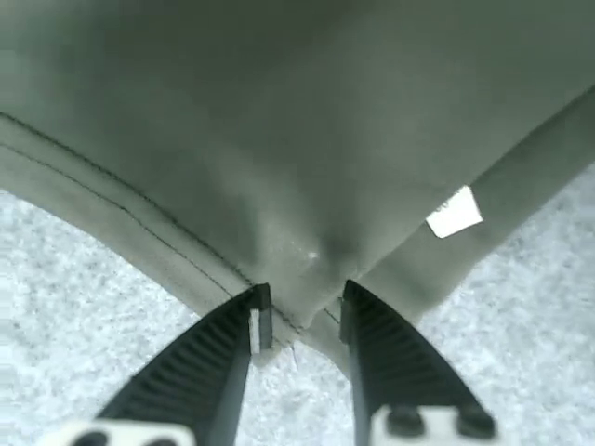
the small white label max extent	0.015 metres
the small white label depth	0.127 metres
